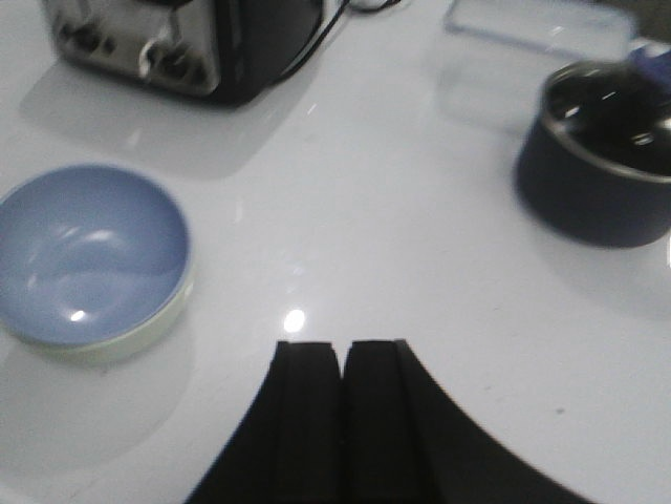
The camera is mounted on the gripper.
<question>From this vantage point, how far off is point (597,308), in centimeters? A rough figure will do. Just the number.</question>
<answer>44</answer>
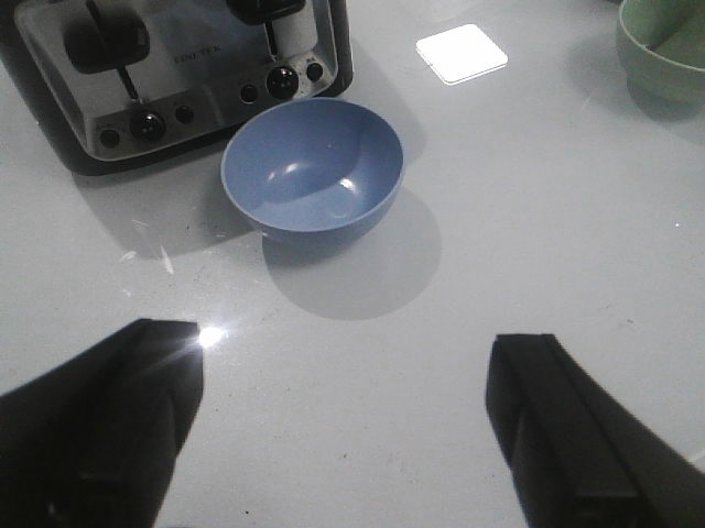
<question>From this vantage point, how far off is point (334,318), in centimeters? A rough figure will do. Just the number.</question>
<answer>38</answer>
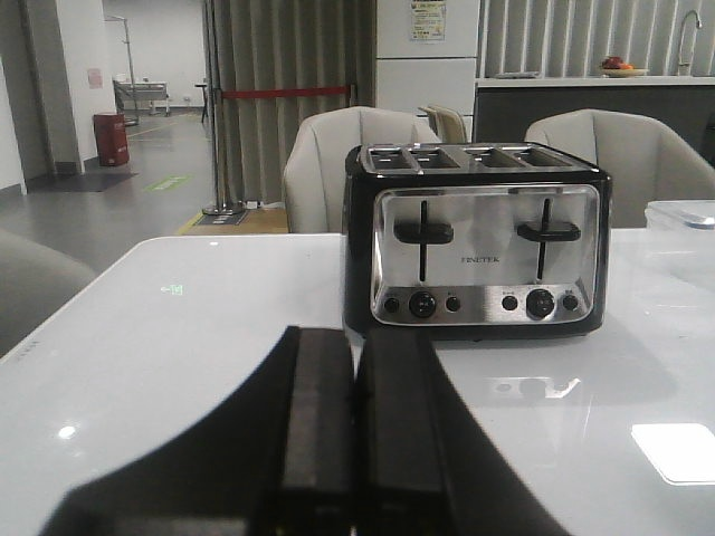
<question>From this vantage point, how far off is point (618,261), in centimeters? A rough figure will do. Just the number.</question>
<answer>80</answer>
